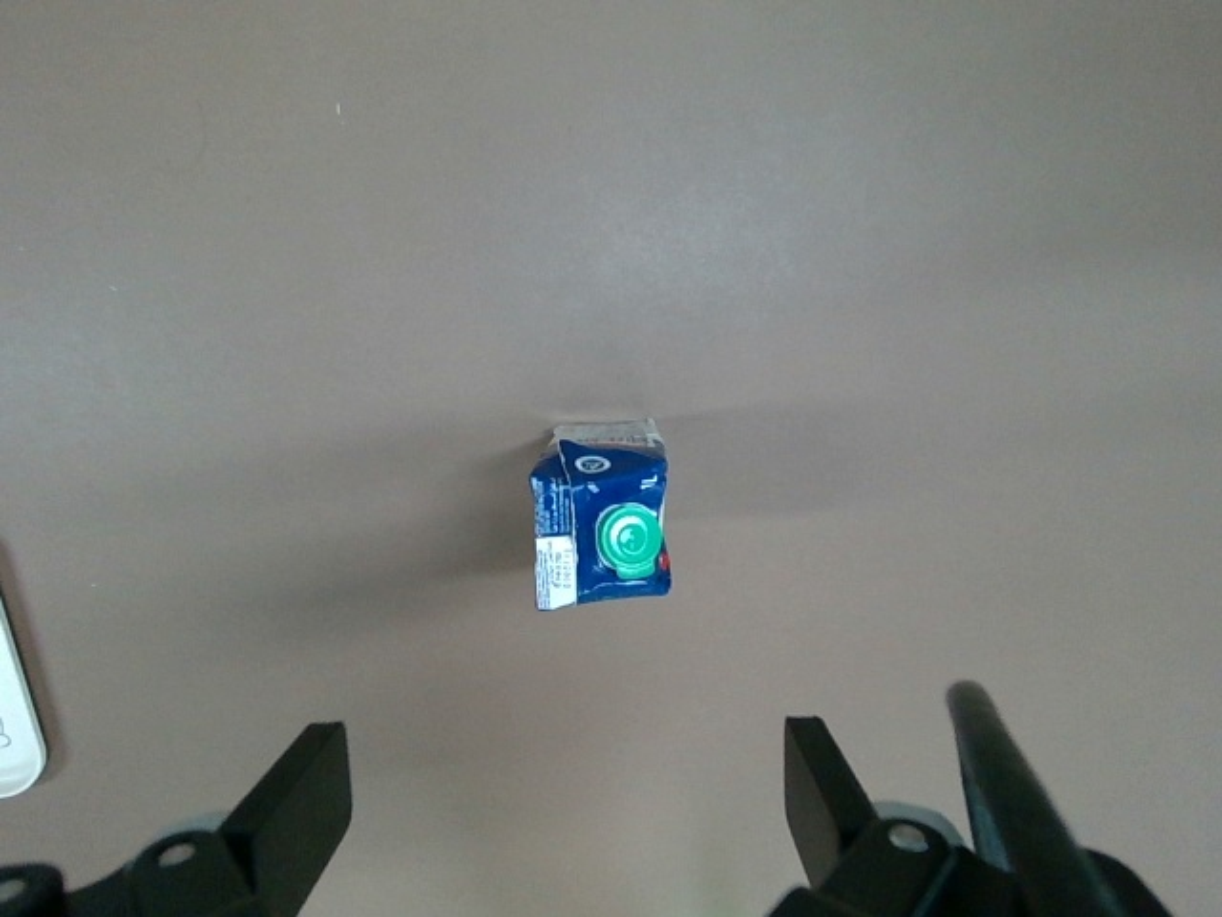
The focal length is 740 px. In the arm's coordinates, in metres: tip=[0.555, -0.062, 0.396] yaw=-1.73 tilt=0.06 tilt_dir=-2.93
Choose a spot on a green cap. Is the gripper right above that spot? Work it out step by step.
Green cap: at (631, 530)
Going straight down, the gripper lands at: (580, 513)
Gap right in the picture ≈ 0.025 m
Gap up in the picture ≈ -0.008 m
Picture right, in the arm's axes = (cos(yaw), sin(yaw)) = (cos(-1.73), sin(-1.73)) = (-0.159, -0.987)
Picture up, in the arm's axes = (-sin(yaw), cos(yaw)) = (0.987, -0.159)
Move = gap right × picture right + gap up × picture up = 0.025 × (-0.159, -0.987) + (-0.008) × (0.987, -0.159) = (-0.012, -0.023) m
Target = tip + move = (0.555, -0.062) + (-0.012, -0.023) = (0.543, -0.085) m
Distance to move = √((-0.012)² + (-0.023)²) = 0.026 m
Lined up (within 0.02 m)? 0.026 ≥ 0.02, so no
